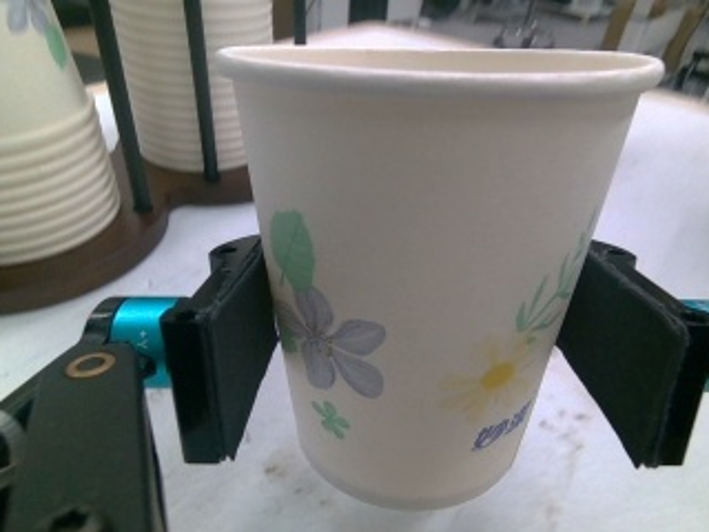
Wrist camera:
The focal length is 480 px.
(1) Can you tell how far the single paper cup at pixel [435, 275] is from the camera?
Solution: 2.6 in
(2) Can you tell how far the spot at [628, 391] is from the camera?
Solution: 2.9 in
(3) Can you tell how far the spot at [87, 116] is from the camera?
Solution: 7.1 in
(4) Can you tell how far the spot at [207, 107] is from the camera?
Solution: 8.4 in
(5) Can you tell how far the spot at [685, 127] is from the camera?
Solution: 15.2 in
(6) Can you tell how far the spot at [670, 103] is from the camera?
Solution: 17.2 in
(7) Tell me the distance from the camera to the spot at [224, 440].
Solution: 3.0 in
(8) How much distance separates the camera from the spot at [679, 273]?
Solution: 8.8 in
